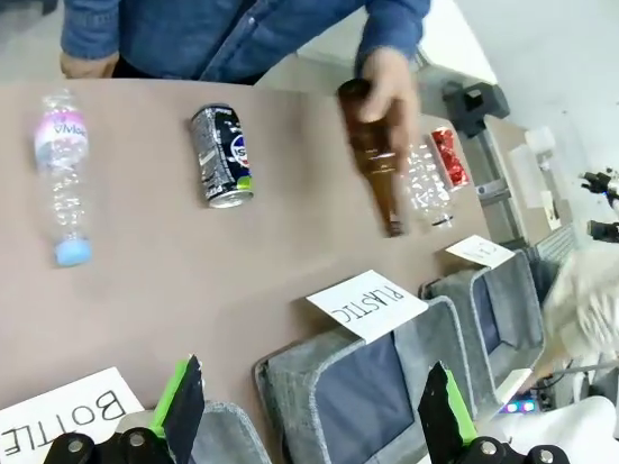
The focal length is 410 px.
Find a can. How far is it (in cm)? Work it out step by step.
Pixel: (219, 140)
Edges: (198, 160), (247, 150)
Size in the image = sqrt((247 - 198)^2 + (160 - 150)^2) = 50 px
True size: about 5.6 cm
Depth = focal length * true size / size in the image = 410 * 5.6 / 50 = 45.9 cm
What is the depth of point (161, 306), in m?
0.40
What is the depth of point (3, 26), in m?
1.02
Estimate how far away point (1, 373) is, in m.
0.29
